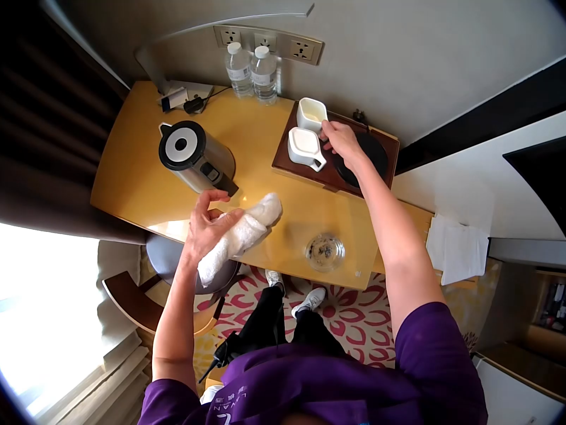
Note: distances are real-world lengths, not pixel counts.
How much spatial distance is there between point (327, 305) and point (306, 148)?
1.15m

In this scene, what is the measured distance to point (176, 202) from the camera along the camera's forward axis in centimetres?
82.9

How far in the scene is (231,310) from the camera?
1.30 metres

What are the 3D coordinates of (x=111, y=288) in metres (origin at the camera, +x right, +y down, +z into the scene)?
(-0.617, 0.269, 0.560)

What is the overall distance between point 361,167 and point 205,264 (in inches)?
13.53

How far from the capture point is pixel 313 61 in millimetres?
414

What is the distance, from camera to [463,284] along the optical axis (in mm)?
1298

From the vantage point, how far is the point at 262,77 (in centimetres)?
44.7

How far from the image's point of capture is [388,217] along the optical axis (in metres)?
0.34

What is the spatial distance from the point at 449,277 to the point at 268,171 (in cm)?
122.9

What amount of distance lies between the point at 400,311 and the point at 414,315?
0.04 meters

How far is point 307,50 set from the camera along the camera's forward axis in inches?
15.05

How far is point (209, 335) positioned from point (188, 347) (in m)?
1.16

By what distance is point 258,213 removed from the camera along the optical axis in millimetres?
417

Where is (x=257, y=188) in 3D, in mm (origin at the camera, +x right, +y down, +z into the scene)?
(-70, -65, 580)

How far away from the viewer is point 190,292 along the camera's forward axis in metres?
0.36

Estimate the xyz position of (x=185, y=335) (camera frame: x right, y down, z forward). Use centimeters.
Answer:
(-18.9, 23.2, 33.5)

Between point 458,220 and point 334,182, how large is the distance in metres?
1.00
